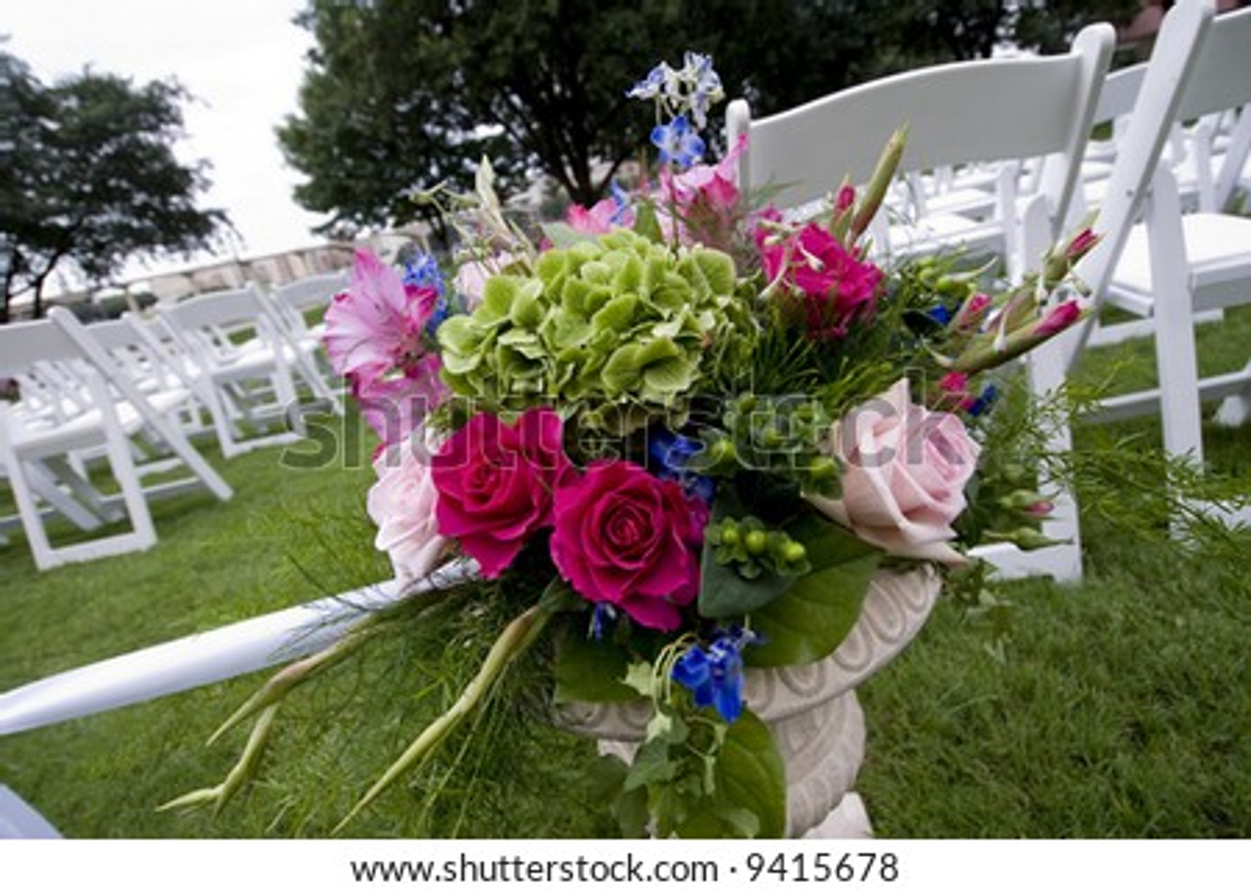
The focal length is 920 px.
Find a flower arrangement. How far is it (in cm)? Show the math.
Pixel: (671, 437)
Edges: (187, 796), (1088, 237)
Apparent size = √((1088 - 187)² + (796 - 237)²) = 1060 px
Physical size ≈ 59.3 cm
Depth = focal length × physical size / apparent size = 920 × 59.3 / 1060 = 51.5 cm
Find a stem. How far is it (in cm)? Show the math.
Pixel: (462, 704)
Edges: (337, 832), (546, 610)
Apparent size = √((546 - 337)² + (832 - 610)²) = 305 px
Physical size ≈ 16.4 cm
Depth = focal length × physical size / apparent size = 920 × 16.4 / 305 = 49.5 cm
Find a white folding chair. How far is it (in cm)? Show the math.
Pixel: (938, 143)
Edges: (910, 76), (1077, 576)
Apparent size = √((1077 - 910)² + (576 - 76)²) = 527 px
Physical size ≈ 61.8 cm
Depth = focal length × physical size / apparent size = 920 × 61.8 / 527 = 107.9 cm
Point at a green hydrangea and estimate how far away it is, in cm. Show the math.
Pixel: (604, 332)
Edges: (443, 354), (749, 312)
Apparent size = √((749 - 443)² + (354 - 312)²) = 309 px
Physical size ≈ 17.1 cm
Depth = focal length × physical size / apparent size = 920 × 17.1 / 309 = 50.9 cm
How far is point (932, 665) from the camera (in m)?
1.210
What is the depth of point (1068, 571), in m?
1.348
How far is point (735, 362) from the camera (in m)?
0.526
